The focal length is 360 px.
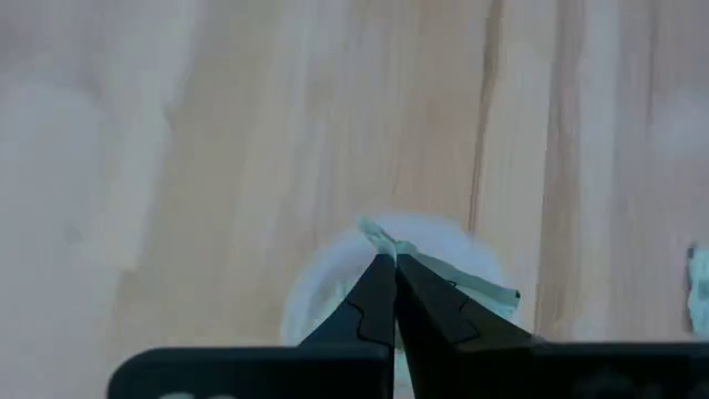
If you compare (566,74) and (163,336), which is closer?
(163,336)

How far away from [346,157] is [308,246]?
60 millimetres

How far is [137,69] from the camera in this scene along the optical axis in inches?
8.90

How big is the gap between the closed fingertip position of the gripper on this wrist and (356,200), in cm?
11.7

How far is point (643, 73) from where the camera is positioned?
0.832 ft

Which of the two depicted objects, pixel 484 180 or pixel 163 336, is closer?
pixel 163 336

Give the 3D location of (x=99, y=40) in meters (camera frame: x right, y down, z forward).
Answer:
(-0.165, -0.104, 0.227)

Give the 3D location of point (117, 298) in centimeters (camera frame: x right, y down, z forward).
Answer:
(-13.8, 5.5, 20.5)

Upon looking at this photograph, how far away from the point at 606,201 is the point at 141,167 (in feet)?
0.98

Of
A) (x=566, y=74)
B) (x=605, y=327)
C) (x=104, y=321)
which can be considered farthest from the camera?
(x=566, y=74)

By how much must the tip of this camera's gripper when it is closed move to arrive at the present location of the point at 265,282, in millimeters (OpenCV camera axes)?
(-65, 28, 103)

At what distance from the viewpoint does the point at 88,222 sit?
0.21m

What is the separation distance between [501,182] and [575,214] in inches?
2.12

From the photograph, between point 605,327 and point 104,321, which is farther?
point 605,327

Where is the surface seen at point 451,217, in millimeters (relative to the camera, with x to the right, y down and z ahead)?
(59, 9, 227)

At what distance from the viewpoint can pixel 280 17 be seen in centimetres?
23.9

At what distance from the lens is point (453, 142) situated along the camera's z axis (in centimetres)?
23.5

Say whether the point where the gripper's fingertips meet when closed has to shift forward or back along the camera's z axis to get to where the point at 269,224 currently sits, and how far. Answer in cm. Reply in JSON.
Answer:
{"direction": "forward", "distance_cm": 10.9}

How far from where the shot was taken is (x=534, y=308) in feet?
0.73

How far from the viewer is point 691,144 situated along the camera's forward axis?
0.25 m

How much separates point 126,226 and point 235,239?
0.06m

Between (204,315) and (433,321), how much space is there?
0.590 ft

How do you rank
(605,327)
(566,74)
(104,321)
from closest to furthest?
(104,321), (605,327), (566,74)

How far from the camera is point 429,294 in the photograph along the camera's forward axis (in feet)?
0.26

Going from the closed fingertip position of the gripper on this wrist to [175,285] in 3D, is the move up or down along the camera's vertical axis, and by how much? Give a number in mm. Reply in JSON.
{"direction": "down", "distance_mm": 29}

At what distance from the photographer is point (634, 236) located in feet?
0.77
